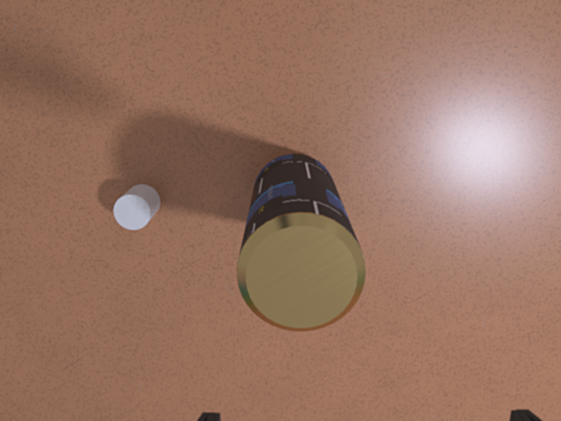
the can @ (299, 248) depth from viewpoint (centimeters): 20.0
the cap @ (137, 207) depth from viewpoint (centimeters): 30.8
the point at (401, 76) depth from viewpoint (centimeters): 31.0
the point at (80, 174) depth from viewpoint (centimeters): 32.9
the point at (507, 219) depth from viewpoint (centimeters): 33.7
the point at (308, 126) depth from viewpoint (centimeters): 31.9
